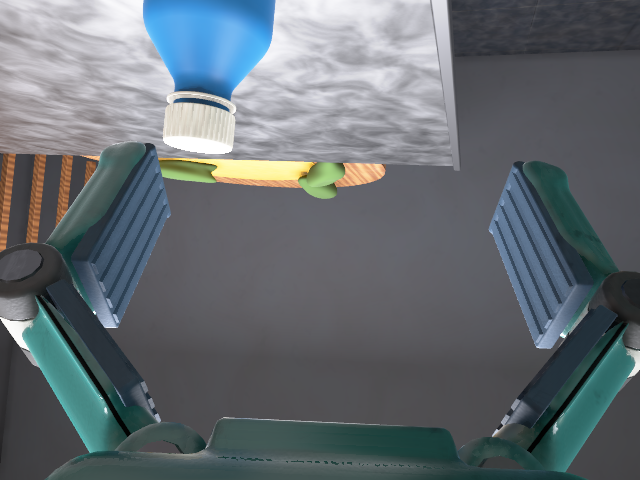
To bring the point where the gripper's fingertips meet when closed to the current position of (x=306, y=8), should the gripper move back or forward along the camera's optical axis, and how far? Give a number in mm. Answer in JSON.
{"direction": "forward", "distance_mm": 209}

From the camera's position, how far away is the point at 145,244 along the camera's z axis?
0.125m

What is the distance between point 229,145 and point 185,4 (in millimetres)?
60

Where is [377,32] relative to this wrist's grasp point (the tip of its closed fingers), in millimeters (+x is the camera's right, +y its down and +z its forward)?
(42, -148, 236)

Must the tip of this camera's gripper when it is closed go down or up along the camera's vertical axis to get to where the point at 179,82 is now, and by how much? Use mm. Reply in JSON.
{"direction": "up", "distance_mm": 56}

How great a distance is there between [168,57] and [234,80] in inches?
1.19

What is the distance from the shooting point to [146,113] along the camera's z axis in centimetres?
67.7

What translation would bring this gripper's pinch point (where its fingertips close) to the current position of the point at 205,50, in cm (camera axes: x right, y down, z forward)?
(-5.3, -6.7, 6.9)

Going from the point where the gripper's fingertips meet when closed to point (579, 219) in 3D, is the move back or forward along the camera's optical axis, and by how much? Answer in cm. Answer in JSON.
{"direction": "back", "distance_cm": 2.6}

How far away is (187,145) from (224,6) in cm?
6.3

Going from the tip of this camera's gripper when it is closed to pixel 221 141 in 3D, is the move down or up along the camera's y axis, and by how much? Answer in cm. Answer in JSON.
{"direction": "up", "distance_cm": 2.9}

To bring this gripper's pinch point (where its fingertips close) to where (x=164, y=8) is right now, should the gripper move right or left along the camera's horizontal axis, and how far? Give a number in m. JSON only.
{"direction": "left", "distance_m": 0.069}

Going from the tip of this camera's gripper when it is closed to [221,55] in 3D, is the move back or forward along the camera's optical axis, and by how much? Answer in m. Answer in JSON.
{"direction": "forward", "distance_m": 0.073}

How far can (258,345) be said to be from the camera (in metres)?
2.356

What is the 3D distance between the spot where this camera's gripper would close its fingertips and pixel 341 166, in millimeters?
1031

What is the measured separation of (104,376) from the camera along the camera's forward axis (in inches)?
3.00

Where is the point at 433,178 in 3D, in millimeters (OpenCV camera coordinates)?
(516, -279, 2142)

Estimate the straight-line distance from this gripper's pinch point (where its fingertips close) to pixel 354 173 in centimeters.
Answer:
125.3

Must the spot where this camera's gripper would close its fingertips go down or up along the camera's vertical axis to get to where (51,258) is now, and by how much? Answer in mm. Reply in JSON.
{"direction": "down", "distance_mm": 19}

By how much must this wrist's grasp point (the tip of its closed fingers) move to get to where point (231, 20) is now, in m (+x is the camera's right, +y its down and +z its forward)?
(-0.041, -0.078, 0.066)
